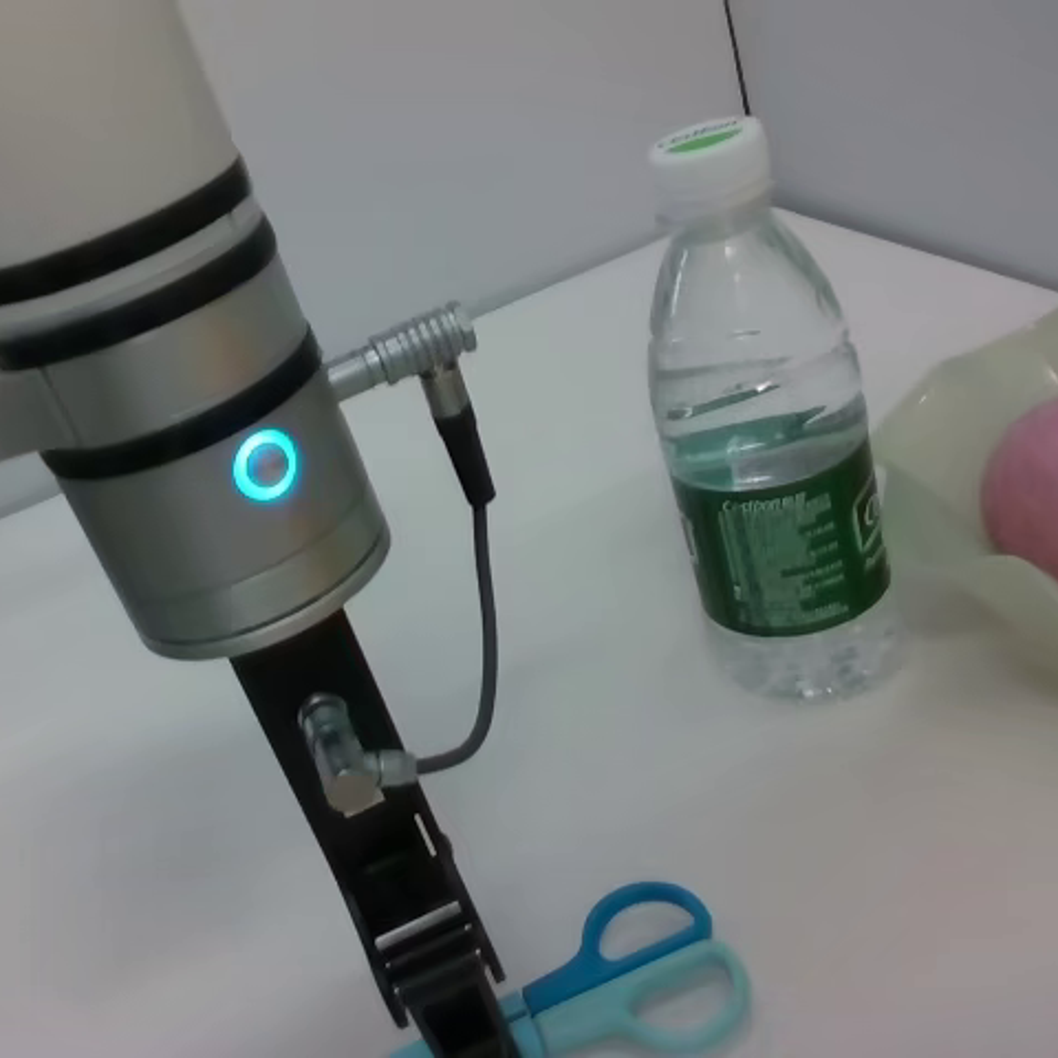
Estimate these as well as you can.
[INFO] required jaw opening for the bottle near <757, 375> (centimeters): 5.8
[INFO] the bottle near <757, 375> longest visible dimension (centimeters): 17.9
[INFO] the scissors near <585, 1003> depth (centimeters): 34.7
